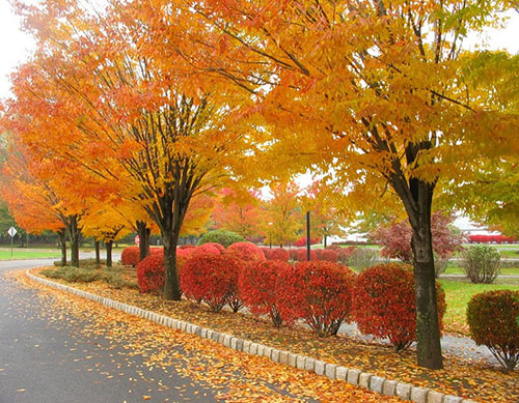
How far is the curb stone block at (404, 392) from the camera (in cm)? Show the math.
Edge pixels: (403, 383), (403, 399)
Physical size ≈ 17.3 cm
Apparent size = 399 − 383 = 16 px
Focal length ≈ 400 px
Distance = focal length × physical size / apparent size = 400 × 17.3 / 16 = 432.5 cm
